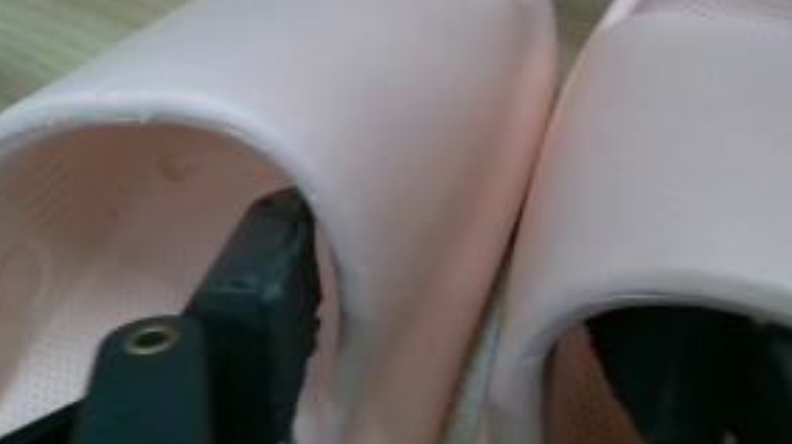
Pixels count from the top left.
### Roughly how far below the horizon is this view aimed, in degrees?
60 degrees

